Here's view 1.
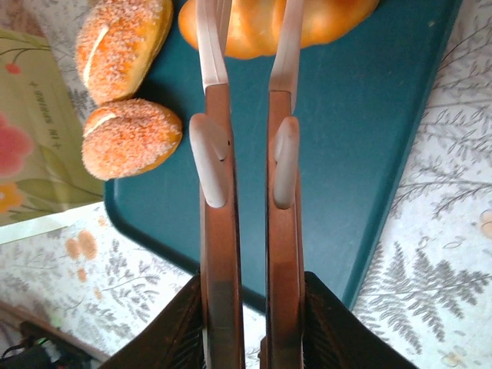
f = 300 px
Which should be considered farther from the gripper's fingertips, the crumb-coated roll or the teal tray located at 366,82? The crumb-coated roll.
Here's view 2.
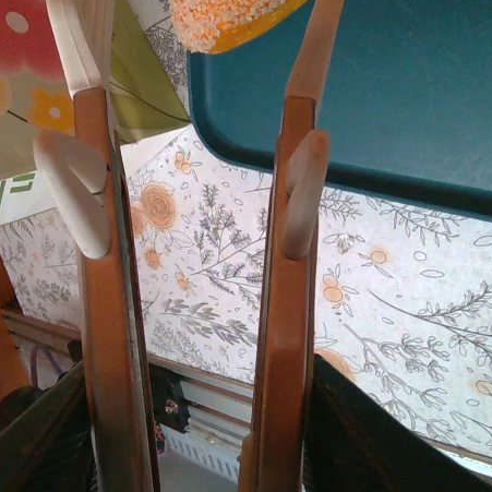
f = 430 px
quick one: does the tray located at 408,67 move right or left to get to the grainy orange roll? Left.
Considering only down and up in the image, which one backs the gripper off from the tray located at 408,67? Down.
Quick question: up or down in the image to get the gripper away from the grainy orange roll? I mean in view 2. Down.
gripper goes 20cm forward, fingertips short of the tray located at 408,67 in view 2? No.
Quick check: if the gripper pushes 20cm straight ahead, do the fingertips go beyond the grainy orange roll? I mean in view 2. Yes.
